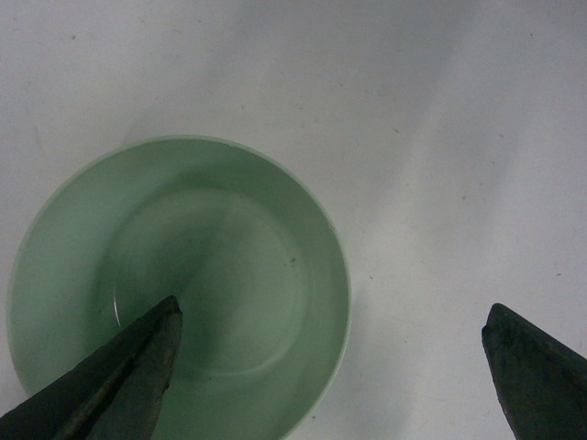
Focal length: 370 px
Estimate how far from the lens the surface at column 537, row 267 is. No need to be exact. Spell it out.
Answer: one hundred eighty-eight millimetres
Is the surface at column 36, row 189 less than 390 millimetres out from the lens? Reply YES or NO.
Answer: YES
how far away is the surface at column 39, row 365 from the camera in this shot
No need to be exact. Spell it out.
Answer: one hundred twenty-six millimetres
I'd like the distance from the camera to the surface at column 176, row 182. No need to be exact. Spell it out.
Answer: one hundred sixty-five millimetres
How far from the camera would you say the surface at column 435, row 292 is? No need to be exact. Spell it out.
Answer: one hundred eighty-one millimetres
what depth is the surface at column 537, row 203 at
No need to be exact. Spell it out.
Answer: one hundred ninety-one millimetres
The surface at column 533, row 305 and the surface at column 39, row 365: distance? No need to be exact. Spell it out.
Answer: two hundred seventeen millimetres
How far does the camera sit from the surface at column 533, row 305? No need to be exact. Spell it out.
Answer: one hundred eighty-five millimetres
